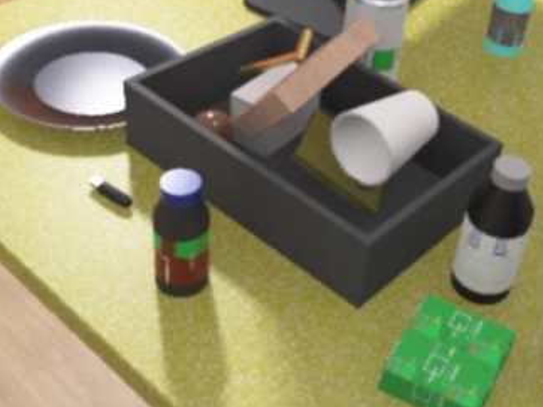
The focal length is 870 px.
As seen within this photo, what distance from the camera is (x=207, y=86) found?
91.8 cm

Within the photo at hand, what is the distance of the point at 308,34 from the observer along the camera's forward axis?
0.85 metres

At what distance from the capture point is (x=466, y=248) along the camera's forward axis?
722mm

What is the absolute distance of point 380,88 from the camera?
873 millimetres

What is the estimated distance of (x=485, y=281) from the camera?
0.73 m

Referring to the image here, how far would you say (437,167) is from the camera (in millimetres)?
866

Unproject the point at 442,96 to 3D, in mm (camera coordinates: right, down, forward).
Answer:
(196, -123, 985)

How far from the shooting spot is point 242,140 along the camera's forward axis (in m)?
0.89

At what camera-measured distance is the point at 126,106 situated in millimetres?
857

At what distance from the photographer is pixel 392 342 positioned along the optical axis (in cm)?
71.4

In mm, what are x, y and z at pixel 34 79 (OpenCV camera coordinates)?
(-242, -129, 956)

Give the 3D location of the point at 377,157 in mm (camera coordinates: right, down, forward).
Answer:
(98, -43, 814)
